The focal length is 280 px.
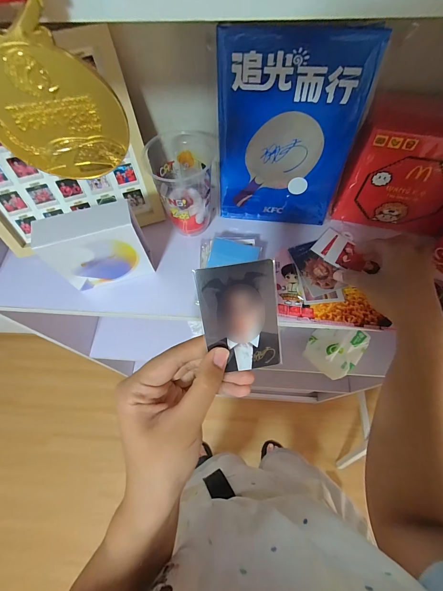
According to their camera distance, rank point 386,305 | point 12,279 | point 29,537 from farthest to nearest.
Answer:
1. point 29,537
2. point 12,279
3. point 386,305

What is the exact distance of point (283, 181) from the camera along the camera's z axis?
1.264 feet

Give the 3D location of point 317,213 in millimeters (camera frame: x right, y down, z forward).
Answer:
(143, -122, 417)

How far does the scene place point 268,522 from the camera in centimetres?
31.5

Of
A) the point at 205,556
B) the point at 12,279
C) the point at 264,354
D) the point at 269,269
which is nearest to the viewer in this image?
the point at 269,269

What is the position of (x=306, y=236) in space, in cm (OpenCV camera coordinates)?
(13.0, -9.0, 42.7)

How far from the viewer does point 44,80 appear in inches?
4.34

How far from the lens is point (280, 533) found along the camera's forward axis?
0.298 metres

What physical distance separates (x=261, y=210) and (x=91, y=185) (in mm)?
245

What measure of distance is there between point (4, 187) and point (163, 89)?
0.241 meters

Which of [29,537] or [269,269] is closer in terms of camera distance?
[269,269]

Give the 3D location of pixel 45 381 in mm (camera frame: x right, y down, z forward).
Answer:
(-1168, 569, 1863)

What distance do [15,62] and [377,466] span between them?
43.7 centimetres

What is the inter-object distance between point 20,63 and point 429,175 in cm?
40.3

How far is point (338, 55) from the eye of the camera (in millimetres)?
268

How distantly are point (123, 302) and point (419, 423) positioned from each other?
0.388 meters

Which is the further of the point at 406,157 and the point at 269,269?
the point at 406,157

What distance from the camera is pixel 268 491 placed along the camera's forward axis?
0.398m

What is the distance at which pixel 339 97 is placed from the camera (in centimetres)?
29.5

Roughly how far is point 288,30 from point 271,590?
1.574 ft

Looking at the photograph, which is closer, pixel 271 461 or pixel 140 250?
pixel 140 250

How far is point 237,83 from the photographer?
0.297m

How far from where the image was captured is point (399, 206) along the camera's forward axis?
389 mm
